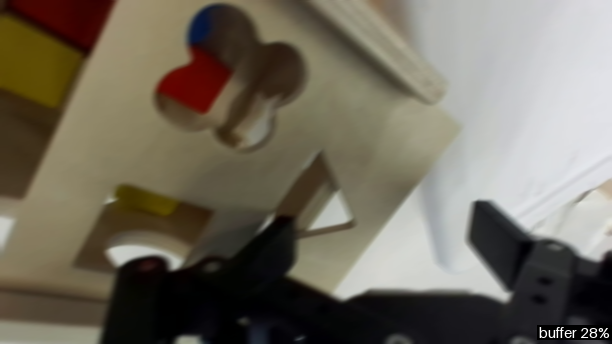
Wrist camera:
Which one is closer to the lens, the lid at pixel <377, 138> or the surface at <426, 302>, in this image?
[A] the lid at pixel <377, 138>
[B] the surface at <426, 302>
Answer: B
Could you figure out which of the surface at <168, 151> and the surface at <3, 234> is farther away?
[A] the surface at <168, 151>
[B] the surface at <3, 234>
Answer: B
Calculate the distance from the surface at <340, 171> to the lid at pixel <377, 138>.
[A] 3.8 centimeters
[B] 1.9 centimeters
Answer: B
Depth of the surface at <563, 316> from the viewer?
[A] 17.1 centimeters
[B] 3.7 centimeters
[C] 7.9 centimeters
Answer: C
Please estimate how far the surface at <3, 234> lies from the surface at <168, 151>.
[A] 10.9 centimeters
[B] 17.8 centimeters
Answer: B
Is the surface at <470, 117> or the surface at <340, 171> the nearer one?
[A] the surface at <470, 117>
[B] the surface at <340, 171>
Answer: B
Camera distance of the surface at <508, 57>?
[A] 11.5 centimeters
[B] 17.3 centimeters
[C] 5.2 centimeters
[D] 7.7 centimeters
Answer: B
